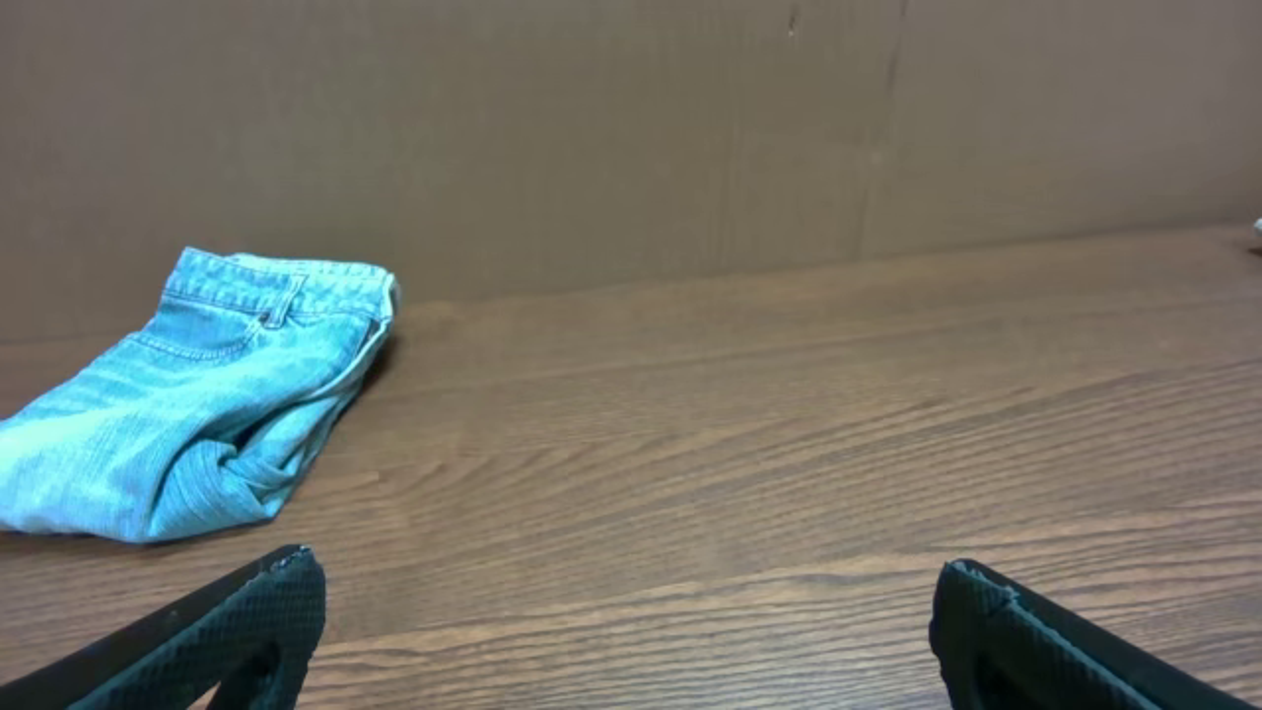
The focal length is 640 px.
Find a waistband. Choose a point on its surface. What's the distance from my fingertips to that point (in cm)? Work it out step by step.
Where the fingertips would meet: at (627, 585), depth ≈ 9.5 cm
Waistband: at (243, 283), depth ≈ 49.1 cm
Forward = object depth − fingertip depth = 49.1 − 9.5 = 39.6 cm
Right of the fingertips ≈ -30.0 cm
Down from the fingertips ≈ -9.2 cm
Total distance = √(forward² + right² + down²) = √(39.6² + (-30.0)² + (-9.2)²) = 50.5 cm
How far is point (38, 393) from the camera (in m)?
0.48
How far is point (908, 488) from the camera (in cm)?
36.1
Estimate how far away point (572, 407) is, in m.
0.44
